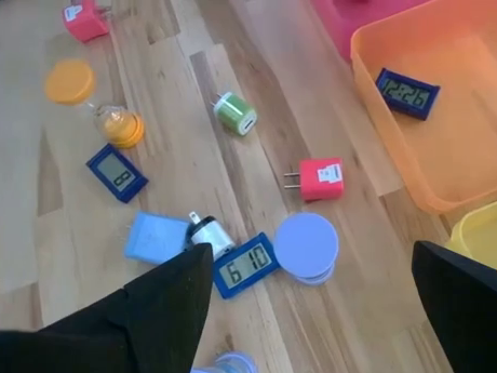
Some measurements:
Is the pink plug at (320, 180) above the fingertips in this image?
Yes.

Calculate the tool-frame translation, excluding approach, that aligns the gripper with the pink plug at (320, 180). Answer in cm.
To line the gripper up with the pink plug at (320, 180) in its own frame, it should move 2.0 cm to the right and 4.4 cm down.

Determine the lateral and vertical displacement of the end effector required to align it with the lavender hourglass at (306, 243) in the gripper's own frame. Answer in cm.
The gripper should go 0.3 cm to the right and 5.8 cm down.

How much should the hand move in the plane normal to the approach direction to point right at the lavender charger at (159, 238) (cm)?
The sideways and vertical offset from the gripper's axis to the lavender charger at (159, 238) is 13.0 cm to the left and 9.7 cm down.

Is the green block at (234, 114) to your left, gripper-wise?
yes

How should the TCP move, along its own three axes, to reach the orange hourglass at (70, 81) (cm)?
The fingertips will meet the orange hourglass at (70, 81) after a gripper-frame move of 20.2 cm to the left, 4.1 cm up and 22.6 cm forward.

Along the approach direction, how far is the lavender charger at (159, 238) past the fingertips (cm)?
It's 19.5 cm.

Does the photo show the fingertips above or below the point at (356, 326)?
The fingertips appear above the point at (356, 326) in the photo.

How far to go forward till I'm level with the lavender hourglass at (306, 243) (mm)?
Roughly 113 mm.

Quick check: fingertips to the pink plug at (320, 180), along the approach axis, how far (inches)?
About 8.2 in, forward only.

